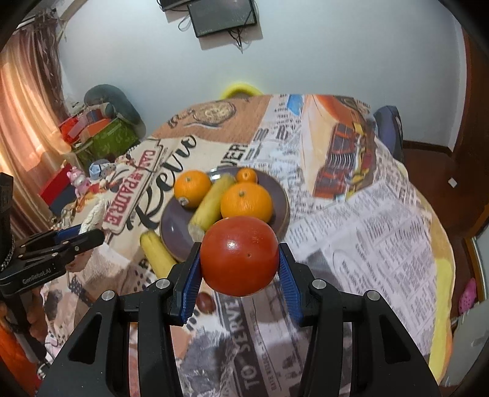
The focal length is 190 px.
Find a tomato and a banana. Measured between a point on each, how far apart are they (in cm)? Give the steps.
Tomato: pixel (240, 247), depth: about 9.5 cm
Banana: pixel (158, 256), depth: about 22.0 cm
Gap in the image plane: about 11.4 cm
Depth gap = 22.0 - 9.5 = 12.5 cm
Distance = sqrt(gap in the image plane^2 + depth gap^2) = sqrt(11.4^2 + 12.5^2) = 16.9 cm
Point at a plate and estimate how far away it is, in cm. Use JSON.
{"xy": [175, 218], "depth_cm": 28.8}
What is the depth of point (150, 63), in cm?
101.4
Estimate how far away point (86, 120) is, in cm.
104.5
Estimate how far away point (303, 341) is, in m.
0.145
